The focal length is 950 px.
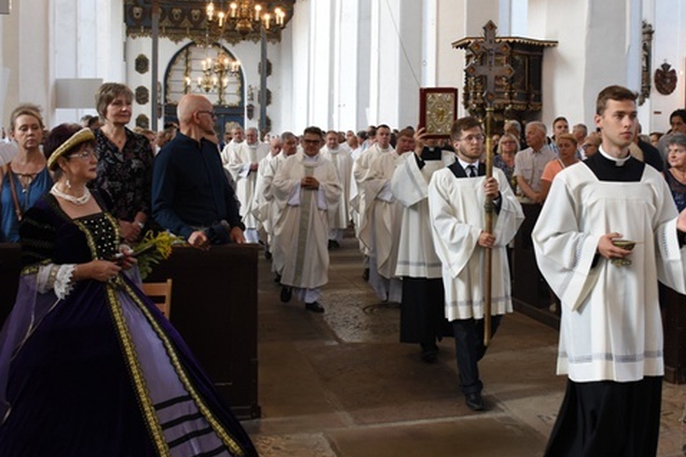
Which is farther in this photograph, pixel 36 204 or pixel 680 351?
pixel 680 351

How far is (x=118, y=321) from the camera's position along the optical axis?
169 inches

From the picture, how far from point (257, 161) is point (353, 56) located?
702 cm

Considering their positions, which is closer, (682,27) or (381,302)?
(381,302)

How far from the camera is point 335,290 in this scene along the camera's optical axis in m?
10.9

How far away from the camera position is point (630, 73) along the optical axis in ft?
66.2

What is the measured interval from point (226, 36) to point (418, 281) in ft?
91.2

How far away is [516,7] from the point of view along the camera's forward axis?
1933cm

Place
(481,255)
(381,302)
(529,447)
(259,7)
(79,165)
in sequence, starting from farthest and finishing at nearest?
(259,7) > (381,302) > (481,255) > (529,447) > (79,165)

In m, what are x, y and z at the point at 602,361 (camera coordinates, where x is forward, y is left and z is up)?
(4.26, -1.18, -0.61)

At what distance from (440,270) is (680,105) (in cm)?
1840

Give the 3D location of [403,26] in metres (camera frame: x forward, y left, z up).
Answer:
(18.40, -1.18, 3.96)

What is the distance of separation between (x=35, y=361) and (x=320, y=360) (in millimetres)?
3574

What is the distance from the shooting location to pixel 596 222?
4386 mm

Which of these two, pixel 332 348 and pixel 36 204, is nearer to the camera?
pixel 36 204

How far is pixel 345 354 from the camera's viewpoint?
25.2ft

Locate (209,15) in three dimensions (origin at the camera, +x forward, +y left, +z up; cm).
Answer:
(2336, 327, 525)

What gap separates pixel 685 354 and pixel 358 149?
11068 mm

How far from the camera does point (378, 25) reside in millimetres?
19868

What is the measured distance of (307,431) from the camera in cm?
568

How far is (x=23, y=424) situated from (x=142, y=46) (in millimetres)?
31084

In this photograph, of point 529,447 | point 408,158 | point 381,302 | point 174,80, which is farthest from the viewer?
point 174,80

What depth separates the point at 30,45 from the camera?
13.2 meters
